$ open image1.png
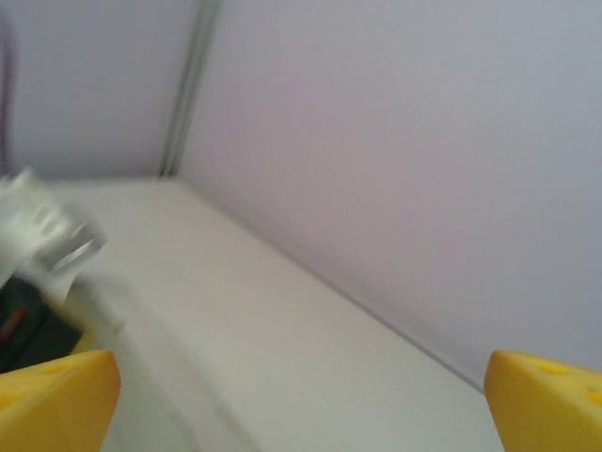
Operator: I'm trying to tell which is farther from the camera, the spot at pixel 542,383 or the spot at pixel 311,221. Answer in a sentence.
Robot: The spot at pixel 311,221 is deeper.
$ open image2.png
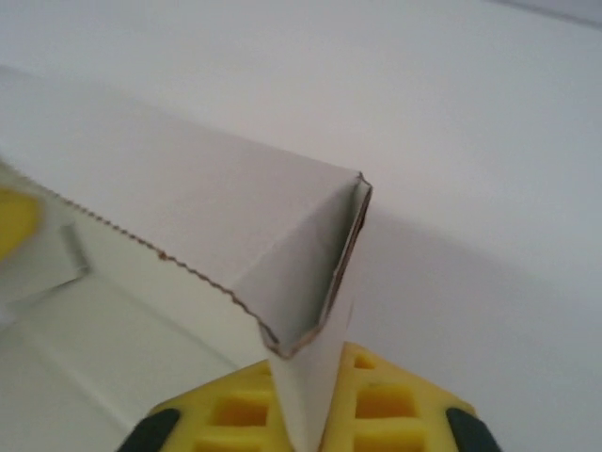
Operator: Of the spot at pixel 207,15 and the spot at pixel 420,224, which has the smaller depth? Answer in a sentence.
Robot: The spot at pixel 420,224 is nearer.
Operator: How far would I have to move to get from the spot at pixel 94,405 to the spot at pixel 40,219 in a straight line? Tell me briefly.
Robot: Close to 4.4 in.
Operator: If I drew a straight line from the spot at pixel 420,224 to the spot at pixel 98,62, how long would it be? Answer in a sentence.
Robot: The distance is about 14.1 in.
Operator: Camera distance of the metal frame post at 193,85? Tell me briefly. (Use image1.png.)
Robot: Somewhere near 33.4 in.
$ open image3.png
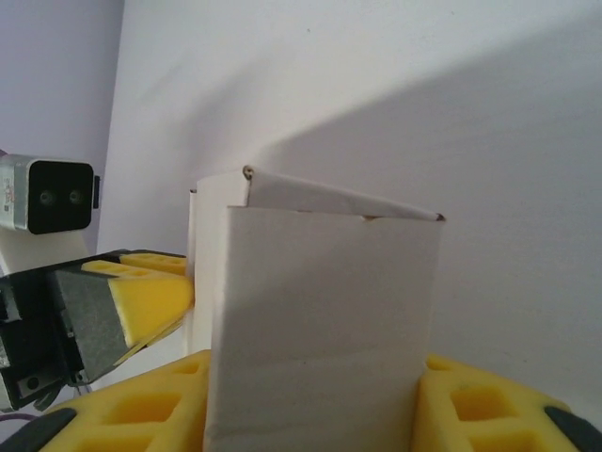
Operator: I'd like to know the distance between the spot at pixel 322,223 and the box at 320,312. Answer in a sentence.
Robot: It's about 0.6 in.
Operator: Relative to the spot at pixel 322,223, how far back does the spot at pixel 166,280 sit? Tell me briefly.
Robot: About 4.4 in further away.
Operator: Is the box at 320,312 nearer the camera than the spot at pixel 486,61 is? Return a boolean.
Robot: True
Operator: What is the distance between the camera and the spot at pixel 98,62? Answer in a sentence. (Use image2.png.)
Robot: The depth is 14.8 in.
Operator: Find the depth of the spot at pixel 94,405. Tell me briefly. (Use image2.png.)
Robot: 8.0 in, roughly.
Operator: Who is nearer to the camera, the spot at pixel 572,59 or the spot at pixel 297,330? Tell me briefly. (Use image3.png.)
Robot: Closer: the spot at pixel 297,330
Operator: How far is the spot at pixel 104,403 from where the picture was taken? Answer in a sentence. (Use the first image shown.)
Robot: It's 3.4 in away.
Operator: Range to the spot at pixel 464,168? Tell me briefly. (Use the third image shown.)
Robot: Roughly 4.9 in from the viewpoint.
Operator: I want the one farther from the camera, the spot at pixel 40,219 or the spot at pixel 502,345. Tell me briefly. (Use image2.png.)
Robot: Probably the spot at pixel 502,345.
